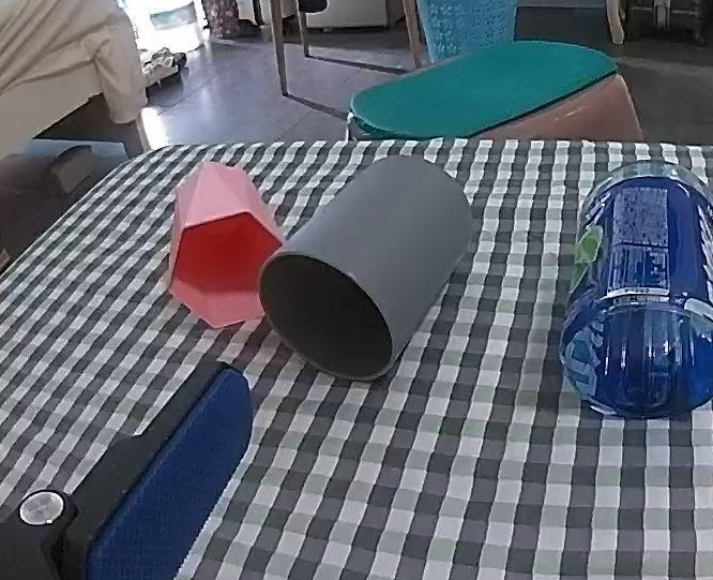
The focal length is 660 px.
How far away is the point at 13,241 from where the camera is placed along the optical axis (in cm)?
159.5

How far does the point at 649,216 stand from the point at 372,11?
251.1 cm

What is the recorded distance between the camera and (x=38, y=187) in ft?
6.00

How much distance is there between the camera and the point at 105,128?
1.78m

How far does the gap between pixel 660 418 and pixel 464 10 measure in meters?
1.89

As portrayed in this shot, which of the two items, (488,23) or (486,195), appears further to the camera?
(488,23)

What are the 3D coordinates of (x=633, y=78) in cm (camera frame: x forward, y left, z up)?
(180.9, -83.2, 63.9)

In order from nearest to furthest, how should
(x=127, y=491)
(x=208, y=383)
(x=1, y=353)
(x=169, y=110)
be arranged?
1. (x=127, y=491)
2. (x=208, y=383)
3. (x=1, y=353)
4. (x=169, y=110)

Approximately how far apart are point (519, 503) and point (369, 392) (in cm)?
8.9

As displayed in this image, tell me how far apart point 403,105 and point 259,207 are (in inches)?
14.42

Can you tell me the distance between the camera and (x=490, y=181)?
42.7cm

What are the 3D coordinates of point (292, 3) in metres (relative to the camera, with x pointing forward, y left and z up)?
(2.364, 0.284, 1.066)

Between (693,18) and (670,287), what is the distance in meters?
2.19

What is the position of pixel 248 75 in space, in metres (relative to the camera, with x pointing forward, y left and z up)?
(2.367, 0.427, 0.773)

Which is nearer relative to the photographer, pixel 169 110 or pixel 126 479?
pixel 126 479

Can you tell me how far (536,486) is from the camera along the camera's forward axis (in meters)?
0.24

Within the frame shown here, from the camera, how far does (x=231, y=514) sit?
0.852 ft

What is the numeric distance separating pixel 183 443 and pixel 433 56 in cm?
212.4

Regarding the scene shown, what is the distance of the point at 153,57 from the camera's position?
2514 millimetres

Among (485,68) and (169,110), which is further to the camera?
(169,110)

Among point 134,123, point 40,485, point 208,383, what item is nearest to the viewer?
point 208,383

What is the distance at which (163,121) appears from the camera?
2.12m

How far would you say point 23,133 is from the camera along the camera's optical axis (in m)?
1.46
